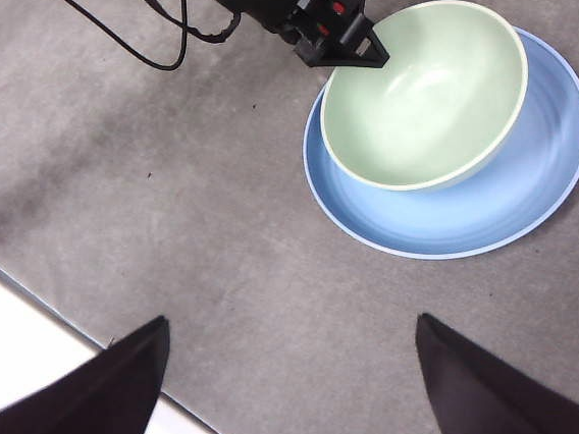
Between pixel (x=202, y=217) and pixel (x=526, y=433), what's the distance in centimeters? Leave out the unit.
35.9

Which of pixel (x=518, y=377) and the green bowl at pixel (x=422, y=93) is at the greater distance from the camera?
green bowl at pixel (x=422, y=93)

Depth of the blue plate at pixel (x=488, y=206) from the viewer in centimeters? Leave out the unit.
32.8

depth of pixel (x=192, y=200)
Report lengths in centimeters. Leave out the unit.
42.2

